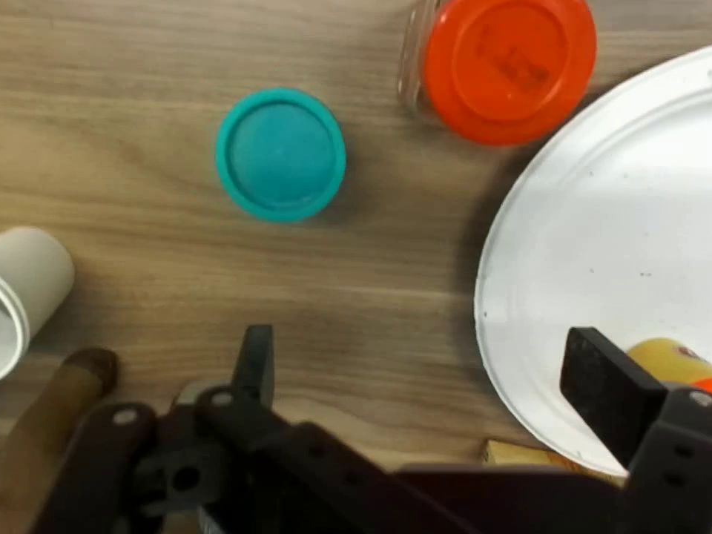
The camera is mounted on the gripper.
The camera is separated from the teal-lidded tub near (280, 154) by 21 cm.
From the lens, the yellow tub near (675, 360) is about 27 cm away.
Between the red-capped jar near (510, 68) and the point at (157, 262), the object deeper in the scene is the point at (157, 262).
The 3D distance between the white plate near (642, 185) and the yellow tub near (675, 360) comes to 8 cm.
